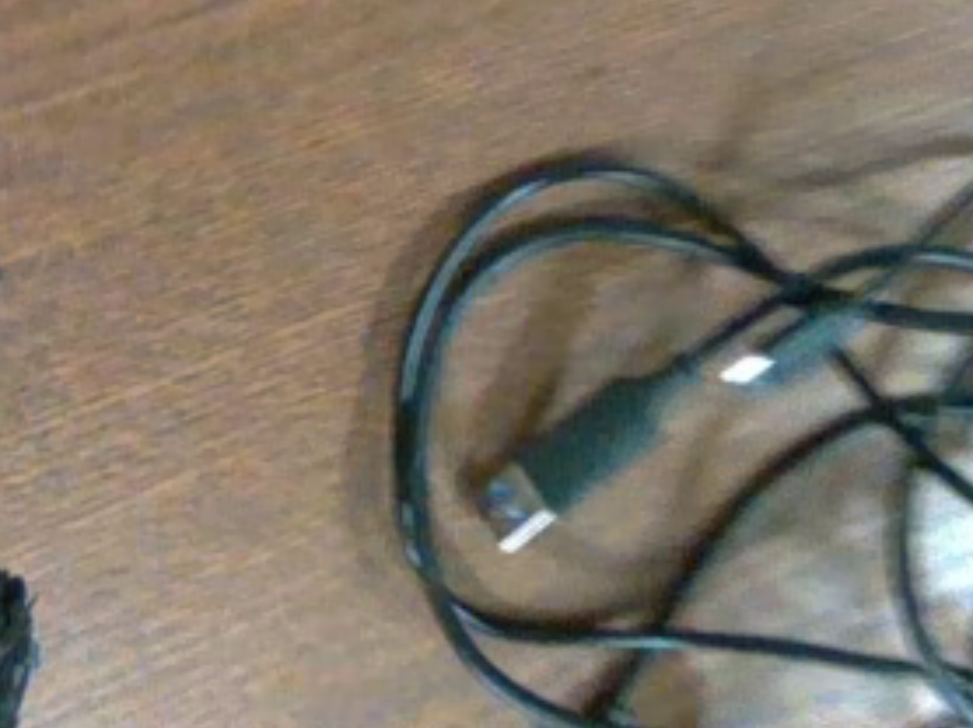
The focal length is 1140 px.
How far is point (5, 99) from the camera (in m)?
0.196
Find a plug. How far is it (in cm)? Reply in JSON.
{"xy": [603, 435], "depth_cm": 21.9}
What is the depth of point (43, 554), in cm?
20.4
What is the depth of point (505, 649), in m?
0.223
